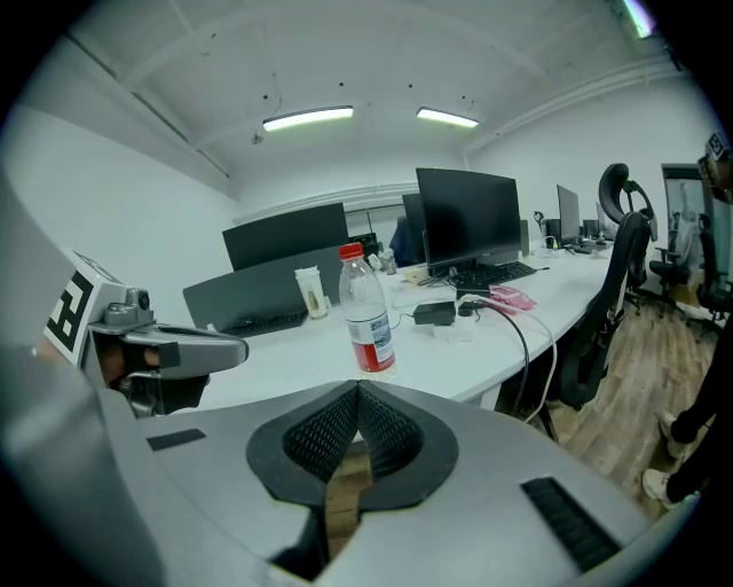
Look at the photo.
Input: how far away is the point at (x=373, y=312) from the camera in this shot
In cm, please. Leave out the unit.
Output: 23
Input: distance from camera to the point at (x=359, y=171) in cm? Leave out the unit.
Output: 292
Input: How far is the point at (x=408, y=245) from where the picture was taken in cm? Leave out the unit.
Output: 141
